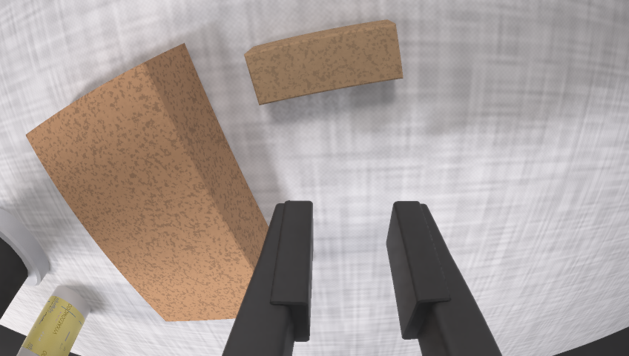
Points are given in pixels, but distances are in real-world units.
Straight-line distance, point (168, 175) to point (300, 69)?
69 mm
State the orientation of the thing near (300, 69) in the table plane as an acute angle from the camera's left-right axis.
12 deg
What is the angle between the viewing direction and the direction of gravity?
33 deg
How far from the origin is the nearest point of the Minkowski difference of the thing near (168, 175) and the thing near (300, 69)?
29 mm
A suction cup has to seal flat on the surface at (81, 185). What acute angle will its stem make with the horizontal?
90 deg
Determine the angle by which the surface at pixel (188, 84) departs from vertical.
0 deg
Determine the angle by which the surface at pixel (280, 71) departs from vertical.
90 deg
